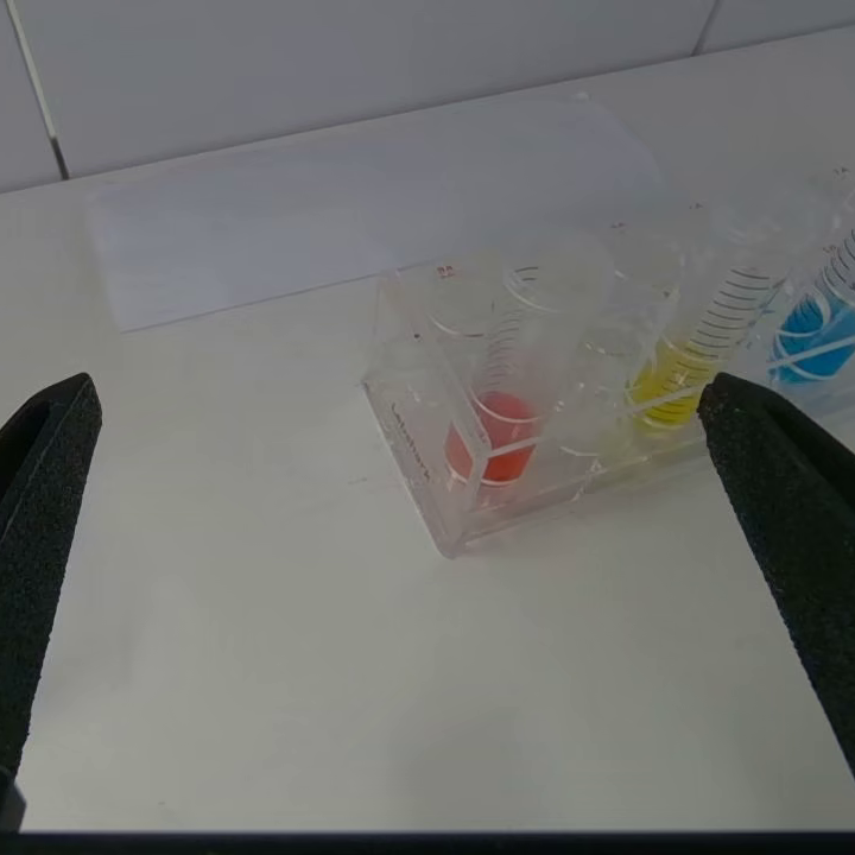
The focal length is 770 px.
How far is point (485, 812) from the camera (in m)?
0.250
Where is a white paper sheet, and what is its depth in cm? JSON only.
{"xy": [245, 227], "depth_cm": 38.2}
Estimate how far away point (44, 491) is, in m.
0.097
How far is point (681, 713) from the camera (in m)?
0.269
